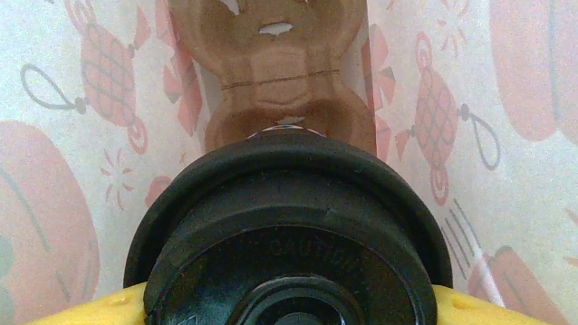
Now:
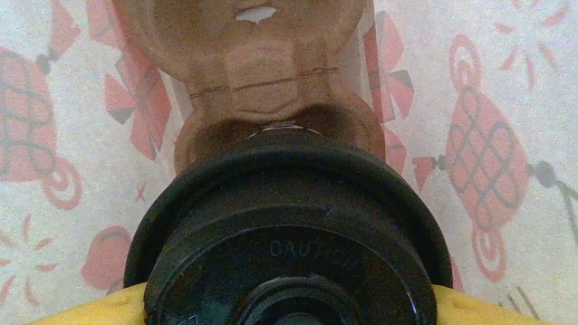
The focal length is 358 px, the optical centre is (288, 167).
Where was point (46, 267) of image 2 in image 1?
[128, 187]
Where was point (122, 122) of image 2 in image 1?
[173, 103]
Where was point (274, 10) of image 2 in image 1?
[290, 26]
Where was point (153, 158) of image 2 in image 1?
[191, 135]
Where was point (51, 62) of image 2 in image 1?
[135, 50]
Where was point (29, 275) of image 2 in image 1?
[119, 188]
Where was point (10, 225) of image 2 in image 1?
[111, 151]
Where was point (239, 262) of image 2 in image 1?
moved
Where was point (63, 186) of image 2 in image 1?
[138, 136]
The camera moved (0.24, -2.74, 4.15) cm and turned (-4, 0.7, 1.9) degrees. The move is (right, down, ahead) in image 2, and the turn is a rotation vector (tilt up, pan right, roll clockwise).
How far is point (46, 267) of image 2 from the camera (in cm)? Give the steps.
In image 1: (128, 187)
Lens distortion: small
Corrected for the turn = (128, 187) rotated by (4, -0.7, -1.9) degrees = (123, 167)
Shift in y = 167 - 267 = -100 px
Pixels from centre = 167 - 167 = 0 px
Depth = (focal length * move down - pixels from centre * move ahead) / shift = (358 * (-2.74) - 0 * 4.15) / (-100) = (-980.92 - 0) / (-100) = -980.92 / (-100) = 9.8 cm
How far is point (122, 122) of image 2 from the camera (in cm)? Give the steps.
In image 1: (173, 103)
Lens distortion: small
Corrected for the turn = (173, 103) rotated by (4, -0.7, -1.9) degrees = (164, 81)
Shift in x = 164 - 122 = 42 px
Pixels from centre = 164 - 288 = -124 px
Depth = (focal length * move right - pixels from centre * move ahead) / shift = (358 * 0.24 - (-124) * 4.15) / 42 = (85.92 - (-514.6)) / 42 = 600.52 / 42 = 14.3 cm
